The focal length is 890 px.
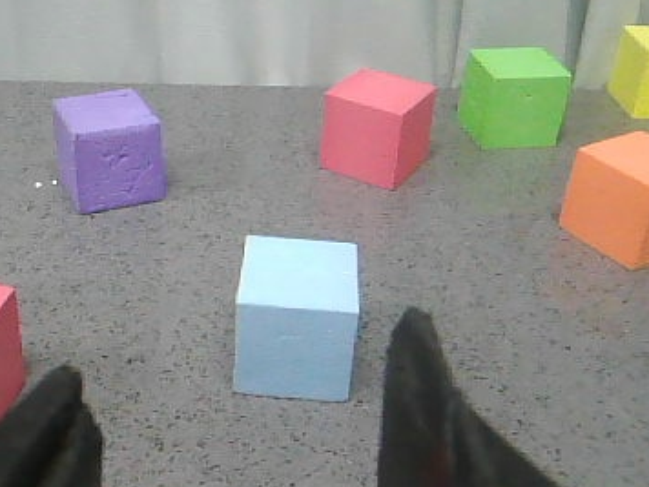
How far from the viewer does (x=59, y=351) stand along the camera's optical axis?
47.1cm

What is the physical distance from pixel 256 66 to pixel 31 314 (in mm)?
364

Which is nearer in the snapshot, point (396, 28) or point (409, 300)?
point (409, 300)

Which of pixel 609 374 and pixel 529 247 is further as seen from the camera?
pixel 529 247

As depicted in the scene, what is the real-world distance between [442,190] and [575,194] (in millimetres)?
93

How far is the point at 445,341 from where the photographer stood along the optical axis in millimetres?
504

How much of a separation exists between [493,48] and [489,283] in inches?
11.80

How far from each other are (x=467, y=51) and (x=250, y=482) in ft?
1.601

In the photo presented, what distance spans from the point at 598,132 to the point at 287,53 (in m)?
0.267

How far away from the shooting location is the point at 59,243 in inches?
21.93

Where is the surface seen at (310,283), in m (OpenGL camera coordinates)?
(-0.007, -0.020, -0.440)

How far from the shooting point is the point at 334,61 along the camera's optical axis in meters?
0.783

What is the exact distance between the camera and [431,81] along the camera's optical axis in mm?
799

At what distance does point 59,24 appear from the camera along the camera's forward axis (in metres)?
0.742

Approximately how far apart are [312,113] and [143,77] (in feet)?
0.518

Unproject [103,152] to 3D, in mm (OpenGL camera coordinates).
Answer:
(-143, 59, -567)

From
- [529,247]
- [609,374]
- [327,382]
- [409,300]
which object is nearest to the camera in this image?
[327,382]

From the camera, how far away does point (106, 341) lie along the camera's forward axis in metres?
0.480

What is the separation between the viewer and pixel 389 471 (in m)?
0.123

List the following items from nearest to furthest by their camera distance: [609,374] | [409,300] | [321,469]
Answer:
[321,469]
[609,374]
[409,300]

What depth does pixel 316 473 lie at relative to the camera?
0.416m

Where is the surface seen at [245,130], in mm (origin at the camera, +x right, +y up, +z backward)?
(-63, 90, -709)

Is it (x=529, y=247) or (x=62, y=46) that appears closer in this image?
(x=529, y=247)
